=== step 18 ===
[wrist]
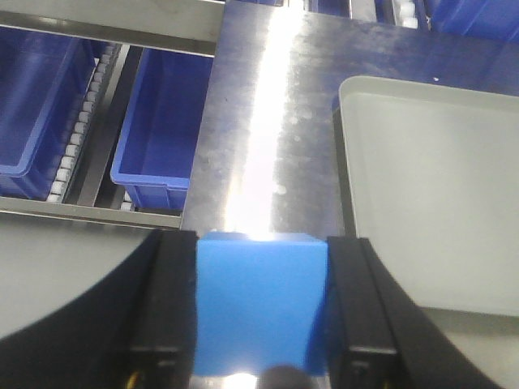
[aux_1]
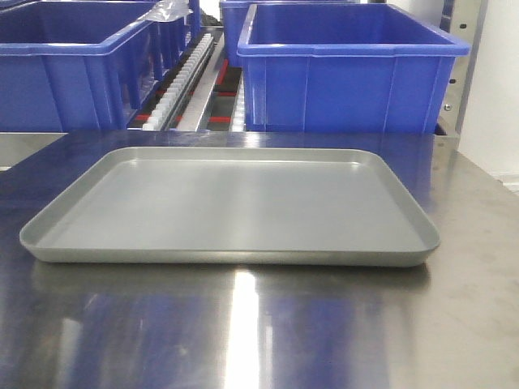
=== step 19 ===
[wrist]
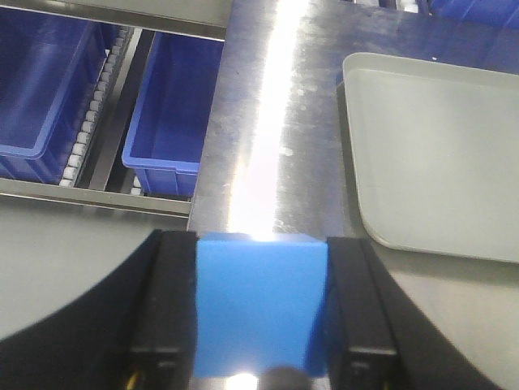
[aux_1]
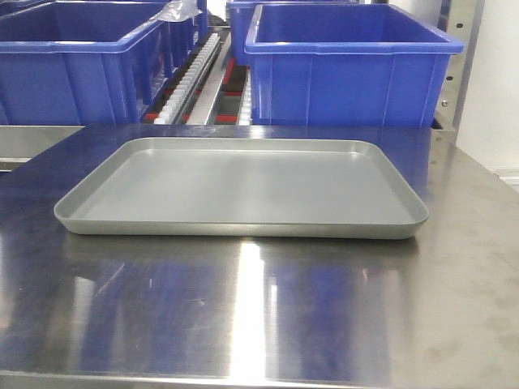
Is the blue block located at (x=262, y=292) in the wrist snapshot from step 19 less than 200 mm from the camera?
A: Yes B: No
A
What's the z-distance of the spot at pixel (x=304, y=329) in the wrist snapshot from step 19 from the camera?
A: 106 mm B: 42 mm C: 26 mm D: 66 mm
A
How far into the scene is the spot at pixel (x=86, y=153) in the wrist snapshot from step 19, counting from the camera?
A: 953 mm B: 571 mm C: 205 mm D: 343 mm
A
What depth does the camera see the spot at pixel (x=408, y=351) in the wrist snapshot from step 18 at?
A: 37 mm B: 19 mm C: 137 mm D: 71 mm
D
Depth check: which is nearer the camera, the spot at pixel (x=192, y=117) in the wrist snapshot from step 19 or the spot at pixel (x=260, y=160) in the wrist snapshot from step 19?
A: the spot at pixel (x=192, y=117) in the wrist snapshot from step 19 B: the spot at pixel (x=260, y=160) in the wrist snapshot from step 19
B
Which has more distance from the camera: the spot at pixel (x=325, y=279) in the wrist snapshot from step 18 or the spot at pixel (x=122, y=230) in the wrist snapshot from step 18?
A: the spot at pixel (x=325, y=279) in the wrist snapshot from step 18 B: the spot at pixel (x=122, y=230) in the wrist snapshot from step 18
B
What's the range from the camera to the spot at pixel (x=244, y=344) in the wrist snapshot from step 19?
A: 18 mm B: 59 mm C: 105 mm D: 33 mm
C
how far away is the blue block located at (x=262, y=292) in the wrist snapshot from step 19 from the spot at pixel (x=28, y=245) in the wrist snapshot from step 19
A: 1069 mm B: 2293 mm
A
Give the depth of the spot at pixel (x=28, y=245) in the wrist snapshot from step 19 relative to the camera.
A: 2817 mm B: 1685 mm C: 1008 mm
C
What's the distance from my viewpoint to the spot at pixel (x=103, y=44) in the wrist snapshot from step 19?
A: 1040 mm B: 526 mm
A
